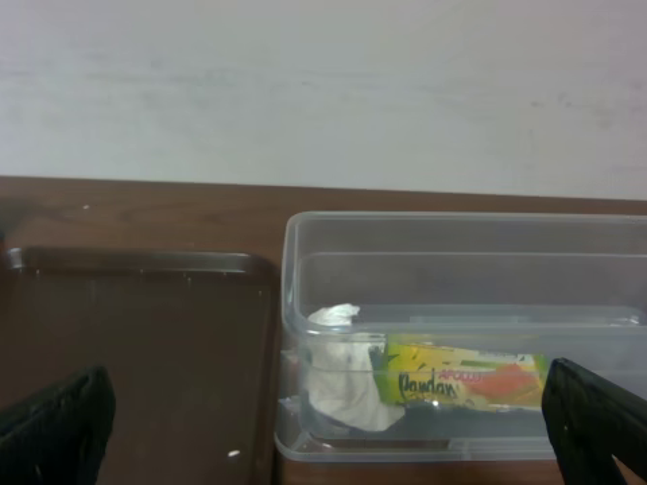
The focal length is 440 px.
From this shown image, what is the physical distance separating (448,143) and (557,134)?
0.15 meters

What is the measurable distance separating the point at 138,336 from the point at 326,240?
0.17m

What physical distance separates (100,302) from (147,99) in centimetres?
30.4

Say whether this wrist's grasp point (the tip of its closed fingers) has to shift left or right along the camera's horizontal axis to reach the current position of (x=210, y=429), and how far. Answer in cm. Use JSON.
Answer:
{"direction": "left", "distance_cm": 7.1}

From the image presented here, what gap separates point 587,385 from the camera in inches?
3.29

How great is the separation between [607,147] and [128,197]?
654 mm

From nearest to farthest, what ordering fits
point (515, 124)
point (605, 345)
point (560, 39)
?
point (605, 345) < point (560, 39) < point (515, 124)

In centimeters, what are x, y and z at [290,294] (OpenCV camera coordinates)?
(-1.8, 2.9, 24.2)

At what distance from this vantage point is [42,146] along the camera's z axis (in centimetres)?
59.5

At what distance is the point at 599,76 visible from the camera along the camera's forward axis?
1.826 feet

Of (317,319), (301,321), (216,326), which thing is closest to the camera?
(301,321)

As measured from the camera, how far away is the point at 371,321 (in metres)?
0.37

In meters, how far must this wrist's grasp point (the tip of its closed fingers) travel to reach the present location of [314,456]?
0.19

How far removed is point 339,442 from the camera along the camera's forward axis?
268 millimetres

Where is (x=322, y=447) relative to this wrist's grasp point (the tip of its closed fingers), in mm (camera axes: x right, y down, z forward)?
(1, 91, 172)

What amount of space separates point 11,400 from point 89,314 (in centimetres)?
9.1

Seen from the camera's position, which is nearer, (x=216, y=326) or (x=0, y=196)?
(x=216, y=326)

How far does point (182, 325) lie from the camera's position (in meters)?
0.36

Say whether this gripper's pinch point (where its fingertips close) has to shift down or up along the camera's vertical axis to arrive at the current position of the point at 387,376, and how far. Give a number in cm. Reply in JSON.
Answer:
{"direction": "down", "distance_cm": 5.4}

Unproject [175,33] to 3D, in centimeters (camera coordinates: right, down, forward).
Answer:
(-17.9, -25.5, 52.6)

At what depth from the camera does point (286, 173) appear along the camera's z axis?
618 millimetres

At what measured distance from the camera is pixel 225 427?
27.9 centimetres

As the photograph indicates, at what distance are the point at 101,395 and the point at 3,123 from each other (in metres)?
0.65

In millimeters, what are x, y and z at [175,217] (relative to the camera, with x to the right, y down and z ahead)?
(-179, -30, 528)

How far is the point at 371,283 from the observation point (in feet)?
1.17

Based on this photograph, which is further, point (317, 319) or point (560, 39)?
point (560, 39)

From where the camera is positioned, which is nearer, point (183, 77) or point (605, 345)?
point (605, 345)
